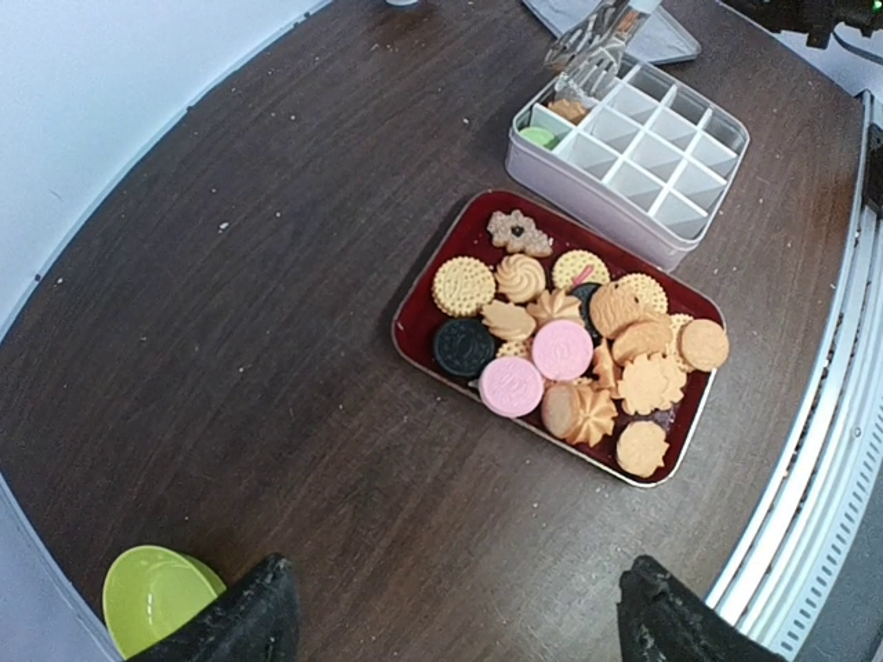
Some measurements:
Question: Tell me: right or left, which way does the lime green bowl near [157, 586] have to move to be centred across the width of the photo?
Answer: right

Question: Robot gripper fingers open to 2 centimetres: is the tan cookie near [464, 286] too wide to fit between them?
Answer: yes

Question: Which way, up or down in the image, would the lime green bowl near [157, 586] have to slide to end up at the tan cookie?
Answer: up

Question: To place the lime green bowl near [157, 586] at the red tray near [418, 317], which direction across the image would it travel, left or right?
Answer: right

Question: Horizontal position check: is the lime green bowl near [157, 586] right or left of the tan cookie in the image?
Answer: left

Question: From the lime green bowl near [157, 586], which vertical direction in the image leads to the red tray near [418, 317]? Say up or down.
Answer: up

